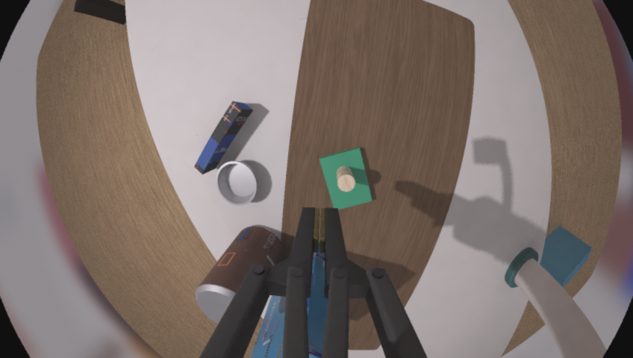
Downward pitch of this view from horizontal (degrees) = 74°
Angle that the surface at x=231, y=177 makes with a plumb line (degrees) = 90°
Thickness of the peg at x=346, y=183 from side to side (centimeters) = 1.6 centimetres
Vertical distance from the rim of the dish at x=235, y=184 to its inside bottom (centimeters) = 1.5 centimetres
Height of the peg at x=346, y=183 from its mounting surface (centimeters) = 3.8 centimetres
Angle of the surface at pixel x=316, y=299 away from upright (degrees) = 0°
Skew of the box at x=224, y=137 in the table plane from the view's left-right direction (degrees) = 51°
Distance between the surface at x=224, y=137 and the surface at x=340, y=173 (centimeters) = 12.6 centimetres
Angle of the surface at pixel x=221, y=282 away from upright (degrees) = 0°
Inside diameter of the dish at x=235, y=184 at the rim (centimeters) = 4.8 centimetres
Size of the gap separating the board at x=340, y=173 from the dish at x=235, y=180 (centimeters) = 7.3 centimetres
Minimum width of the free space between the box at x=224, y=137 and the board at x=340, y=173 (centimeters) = 9.4 centimetres
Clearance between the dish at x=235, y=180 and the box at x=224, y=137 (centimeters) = 1.0 centimetres
